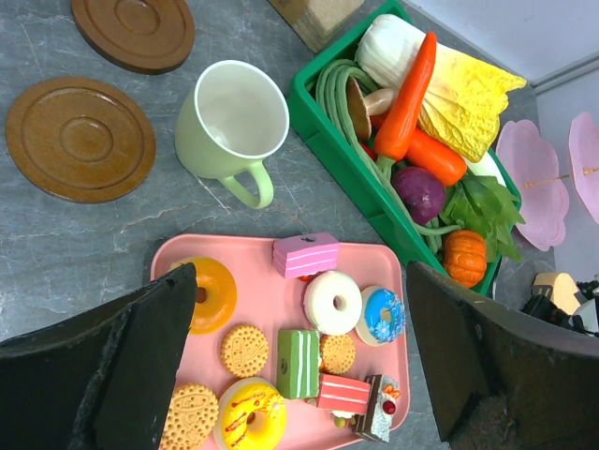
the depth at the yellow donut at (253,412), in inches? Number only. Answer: 14
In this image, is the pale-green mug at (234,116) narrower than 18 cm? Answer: Yep.
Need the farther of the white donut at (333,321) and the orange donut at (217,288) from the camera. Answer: white donut
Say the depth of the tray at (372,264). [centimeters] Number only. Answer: 47
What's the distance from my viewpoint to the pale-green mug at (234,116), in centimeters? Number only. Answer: 35
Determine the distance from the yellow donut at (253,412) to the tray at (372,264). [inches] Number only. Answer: 9
